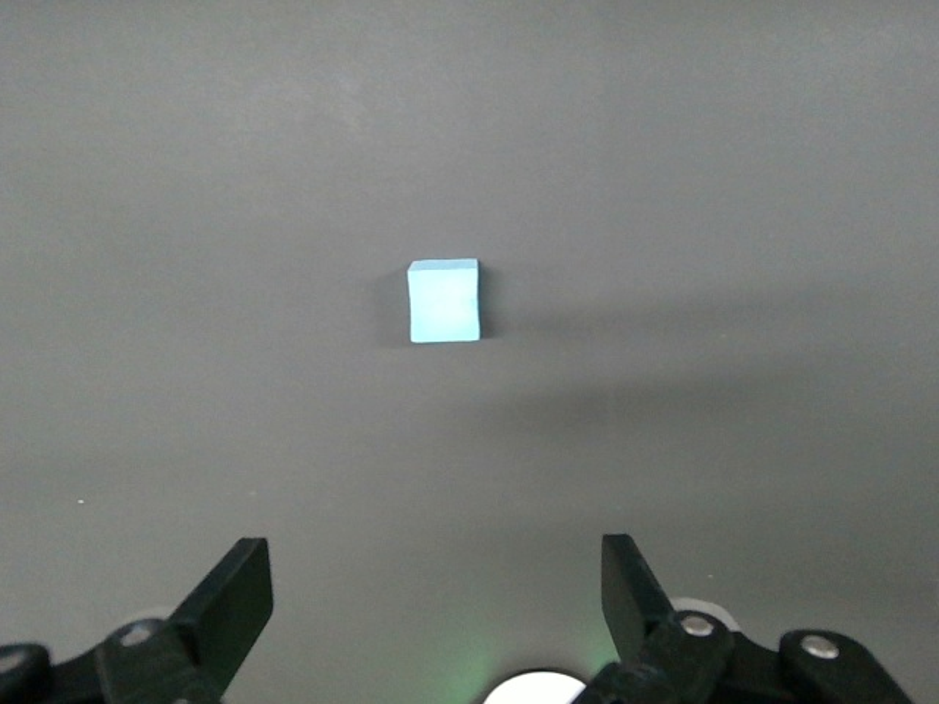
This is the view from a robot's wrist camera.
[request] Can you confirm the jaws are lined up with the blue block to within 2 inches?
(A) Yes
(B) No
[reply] (B) No
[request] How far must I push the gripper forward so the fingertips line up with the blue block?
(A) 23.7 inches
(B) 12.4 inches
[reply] (B) 12.4 inches
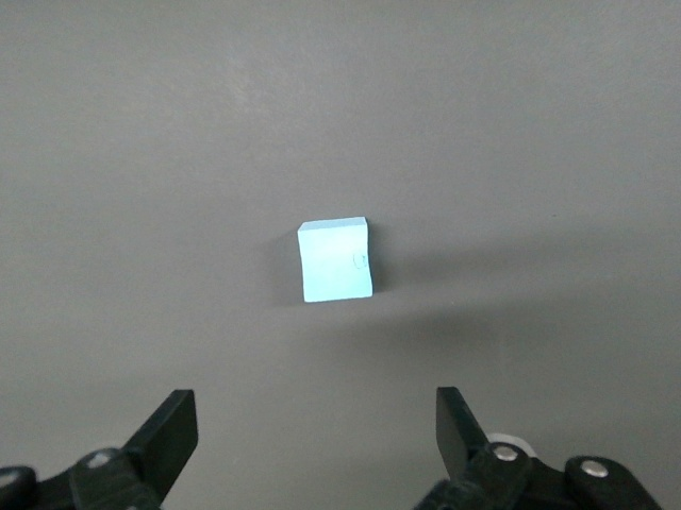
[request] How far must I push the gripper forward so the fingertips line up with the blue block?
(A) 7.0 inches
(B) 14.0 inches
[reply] (A) 7.0 inches
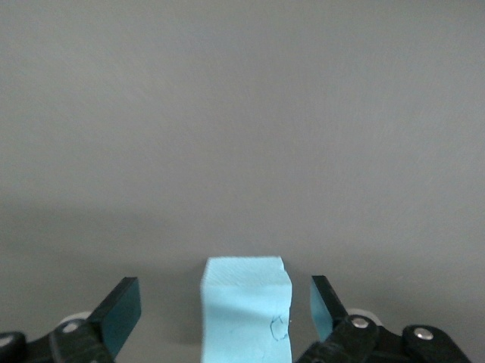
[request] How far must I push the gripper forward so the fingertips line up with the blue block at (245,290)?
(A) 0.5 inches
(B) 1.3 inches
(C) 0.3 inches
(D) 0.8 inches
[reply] (B) 1.3 inches
